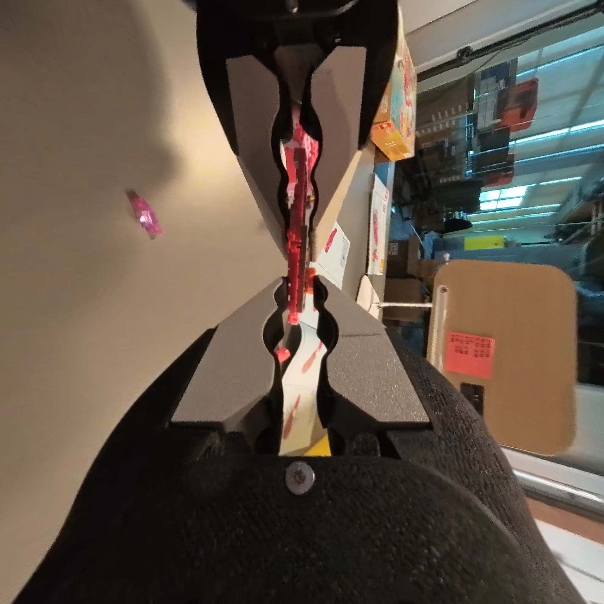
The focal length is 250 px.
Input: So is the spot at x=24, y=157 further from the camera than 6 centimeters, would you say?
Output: yes
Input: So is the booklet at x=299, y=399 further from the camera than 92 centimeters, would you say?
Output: no
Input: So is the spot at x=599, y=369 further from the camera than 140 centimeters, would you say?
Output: yes
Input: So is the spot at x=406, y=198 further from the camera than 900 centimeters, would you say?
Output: no
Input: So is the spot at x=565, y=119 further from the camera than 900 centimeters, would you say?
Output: no
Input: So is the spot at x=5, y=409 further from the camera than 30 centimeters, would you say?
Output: no
